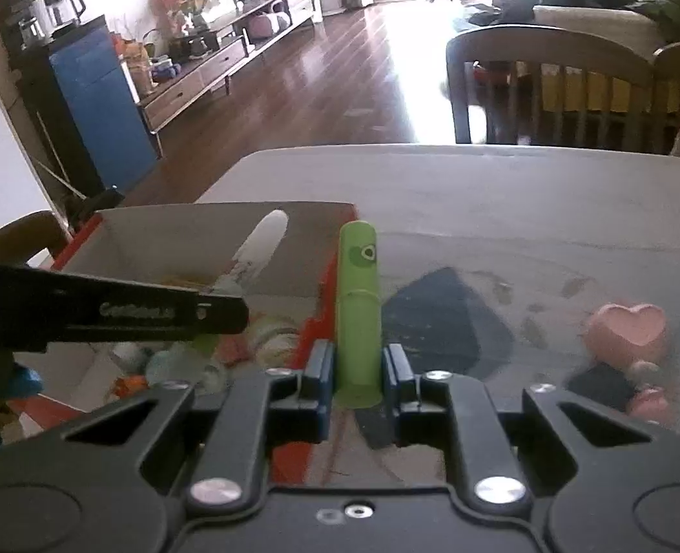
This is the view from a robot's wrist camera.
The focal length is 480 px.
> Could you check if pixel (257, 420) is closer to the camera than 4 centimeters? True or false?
False
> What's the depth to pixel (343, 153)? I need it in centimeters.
About 61.6 centimeters
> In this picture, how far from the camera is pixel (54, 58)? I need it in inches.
About 65.1 inches
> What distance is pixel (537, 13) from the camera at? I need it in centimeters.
About 146.5 centimeters
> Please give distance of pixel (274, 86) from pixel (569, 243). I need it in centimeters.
About 287.2 centimeters
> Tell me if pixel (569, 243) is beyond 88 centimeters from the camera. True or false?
False
